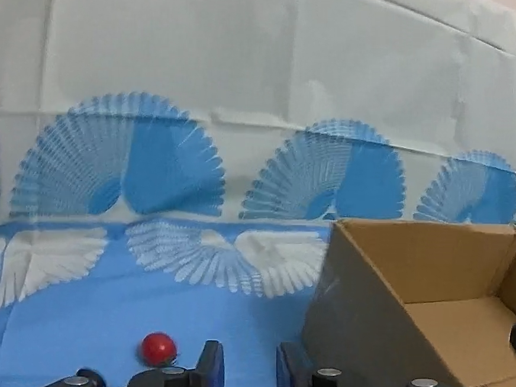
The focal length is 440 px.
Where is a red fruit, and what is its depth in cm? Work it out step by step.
Location: (157, 350)
Edges: (139, 349), (176, 349)
Span in pixels = 176 - 139 = 37 px
Real span ≈ 3.3 cm
Distance from the camera = focal length × real span / span in pixels = 440 × 3.3 / 37 = 39.2 cm
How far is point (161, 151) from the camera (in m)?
0.54
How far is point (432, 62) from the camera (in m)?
0.62
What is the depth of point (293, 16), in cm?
53.2
